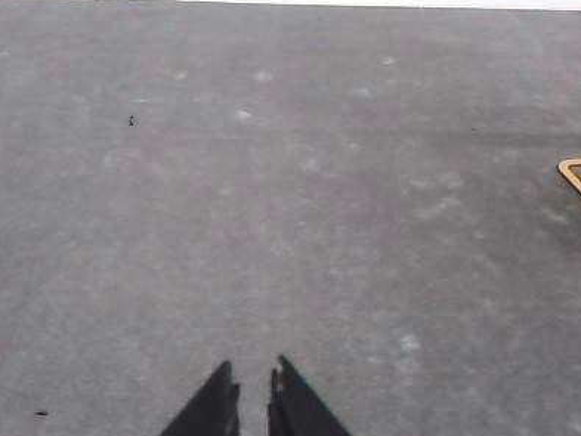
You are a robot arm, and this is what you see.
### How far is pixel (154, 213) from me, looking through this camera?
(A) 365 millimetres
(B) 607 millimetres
(A) 365 millimetres

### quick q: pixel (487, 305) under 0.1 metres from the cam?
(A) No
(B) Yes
(A) No

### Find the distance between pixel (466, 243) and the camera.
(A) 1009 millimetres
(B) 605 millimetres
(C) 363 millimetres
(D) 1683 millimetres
(C) 363 millimetres

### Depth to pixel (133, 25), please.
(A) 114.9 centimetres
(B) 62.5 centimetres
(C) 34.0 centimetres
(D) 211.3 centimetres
(B) 62.5 centimetres

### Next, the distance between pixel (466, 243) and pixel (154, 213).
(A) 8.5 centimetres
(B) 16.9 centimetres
(B) 16.9 centimetres

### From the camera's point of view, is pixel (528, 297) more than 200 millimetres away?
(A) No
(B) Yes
(B) Yes

